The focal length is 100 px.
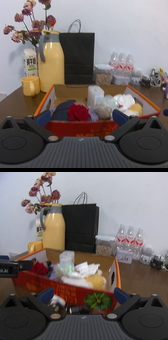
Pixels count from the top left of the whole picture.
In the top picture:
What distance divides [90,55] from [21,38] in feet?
1.424

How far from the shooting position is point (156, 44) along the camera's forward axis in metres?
0.650

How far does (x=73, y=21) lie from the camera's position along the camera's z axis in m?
0.594

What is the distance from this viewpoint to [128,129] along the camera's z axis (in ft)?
0.220

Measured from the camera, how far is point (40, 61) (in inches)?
16.81

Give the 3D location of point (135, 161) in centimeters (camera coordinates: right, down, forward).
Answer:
(2.8, 4.1, 3.3)

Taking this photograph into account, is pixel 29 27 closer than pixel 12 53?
Yes

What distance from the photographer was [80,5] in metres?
0.551

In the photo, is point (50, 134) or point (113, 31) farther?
point (113, 31)

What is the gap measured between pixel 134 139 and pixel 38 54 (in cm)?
60.7

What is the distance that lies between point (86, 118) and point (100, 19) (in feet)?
2.235

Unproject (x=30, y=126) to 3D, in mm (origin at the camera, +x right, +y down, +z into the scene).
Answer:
(-46, 37, 69)

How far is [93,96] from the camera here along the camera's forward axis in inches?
11.54

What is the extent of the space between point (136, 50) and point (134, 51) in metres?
0.026

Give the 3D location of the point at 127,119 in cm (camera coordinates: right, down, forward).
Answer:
(4.9, 4.0, 9.6)

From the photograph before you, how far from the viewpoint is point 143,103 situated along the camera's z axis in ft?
0.947

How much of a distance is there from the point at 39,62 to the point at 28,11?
0.990 ft

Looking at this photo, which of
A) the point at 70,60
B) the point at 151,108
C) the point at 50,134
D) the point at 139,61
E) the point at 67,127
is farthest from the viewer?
the point at 139,61

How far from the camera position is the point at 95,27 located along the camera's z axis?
0.616 m

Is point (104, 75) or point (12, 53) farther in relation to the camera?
point (12, 53)

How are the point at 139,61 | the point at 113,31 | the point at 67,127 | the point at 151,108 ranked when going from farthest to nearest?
the point at 139,61 > the point at 113,31 > the point at 151,108 > the point at 67,127

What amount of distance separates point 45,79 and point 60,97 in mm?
134

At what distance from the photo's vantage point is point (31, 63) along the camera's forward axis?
1.665 ft
